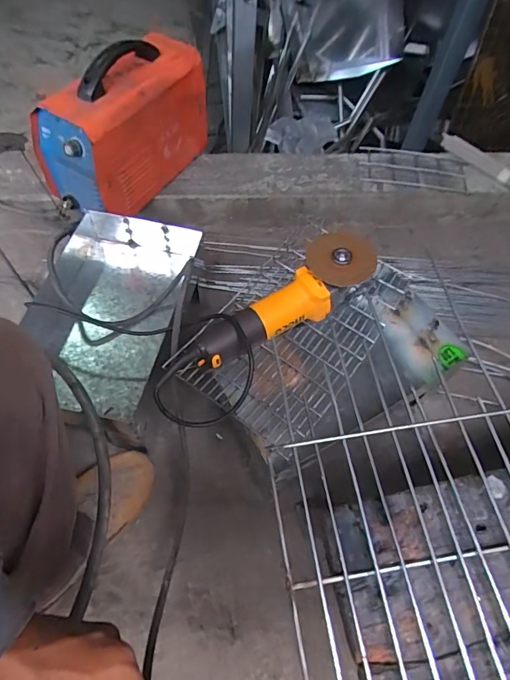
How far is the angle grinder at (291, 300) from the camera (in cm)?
59.6
